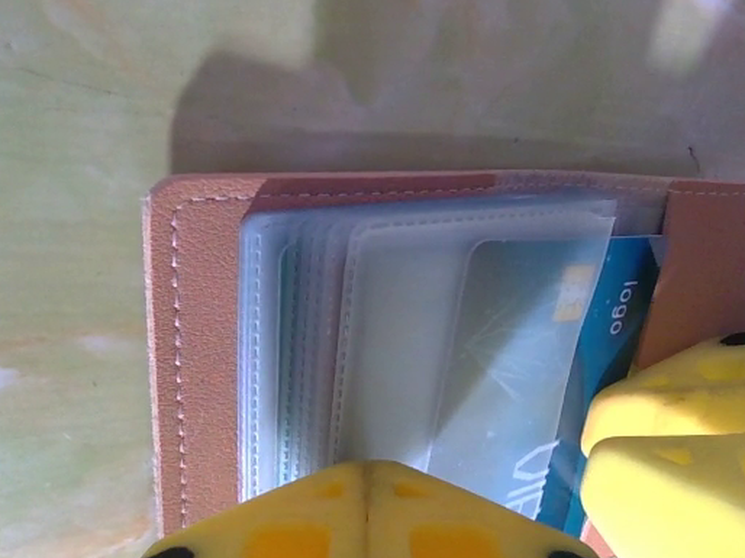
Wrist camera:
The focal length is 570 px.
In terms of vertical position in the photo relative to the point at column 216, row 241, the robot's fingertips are further down.
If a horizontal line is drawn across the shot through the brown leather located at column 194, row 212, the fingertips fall below it.
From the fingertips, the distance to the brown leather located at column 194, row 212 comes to 4.9 cm.
